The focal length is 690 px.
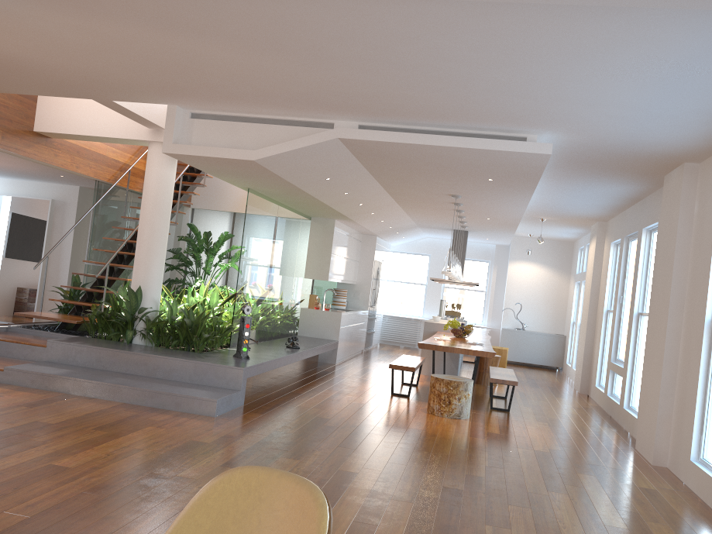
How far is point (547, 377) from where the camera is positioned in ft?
40.9

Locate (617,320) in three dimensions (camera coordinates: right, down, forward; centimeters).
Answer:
(349, 71, 914)

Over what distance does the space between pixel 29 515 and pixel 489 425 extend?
15.8 feet

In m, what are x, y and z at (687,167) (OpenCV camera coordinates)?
(2.96, -0.89, 6.12)

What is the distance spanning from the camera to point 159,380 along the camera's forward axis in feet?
21.5

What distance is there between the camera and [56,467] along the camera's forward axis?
13.4ft

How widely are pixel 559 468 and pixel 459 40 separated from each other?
3511 mm

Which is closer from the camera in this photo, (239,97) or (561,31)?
(561,31)

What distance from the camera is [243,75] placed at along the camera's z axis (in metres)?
5.04

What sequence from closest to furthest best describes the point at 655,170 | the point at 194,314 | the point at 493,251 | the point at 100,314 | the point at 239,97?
the point at 239,97 < the point at 655,170 < the point at 100,314 < the point at 194,314 < the point at 493,251

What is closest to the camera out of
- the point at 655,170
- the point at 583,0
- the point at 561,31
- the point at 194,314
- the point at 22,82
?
the point at 583,0

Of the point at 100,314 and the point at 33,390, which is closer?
the point at 33,390

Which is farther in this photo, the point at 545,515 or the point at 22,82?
the point at 22,82

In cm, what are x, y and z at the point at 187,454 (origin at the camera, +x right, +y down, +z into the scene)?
(-115, 128, 468)

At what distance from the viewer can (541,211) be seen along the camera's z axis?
1045 centimetres

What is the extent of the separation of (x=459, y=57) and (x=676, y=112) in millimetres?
1687

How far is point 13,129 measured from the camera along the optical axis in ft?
24.4

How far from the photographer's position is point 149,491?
384cm

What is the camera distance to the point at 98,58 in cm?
504

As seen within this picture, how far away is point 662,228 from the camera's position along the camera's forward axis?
6.64 meters

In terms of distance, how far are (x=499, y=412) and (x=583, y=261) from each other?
5799 millimetres

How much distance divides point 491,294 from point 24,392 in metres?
11.0

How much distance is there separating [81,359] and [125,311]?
2.19ft
